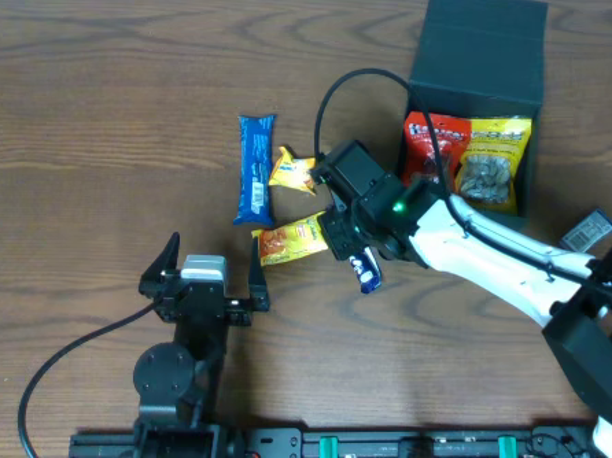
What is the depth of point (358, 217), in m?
0.73
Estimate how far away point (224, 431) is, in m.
0.67
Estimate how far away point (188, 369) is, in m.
0.59
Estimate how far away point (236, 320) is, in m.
0.72
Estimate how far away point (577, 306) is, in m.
0.47
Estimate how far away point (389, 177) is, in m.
0.66
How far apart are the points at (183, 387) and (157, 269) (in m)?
0.17
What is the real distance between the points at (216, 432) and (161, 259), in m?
0.20
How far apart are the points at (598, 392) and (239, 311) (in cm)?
39.4
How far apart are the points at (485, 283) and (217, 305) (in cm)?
31.3
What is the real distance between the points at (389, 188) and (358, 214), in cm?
7.5
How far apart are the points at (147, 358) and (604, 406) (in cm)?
41.1
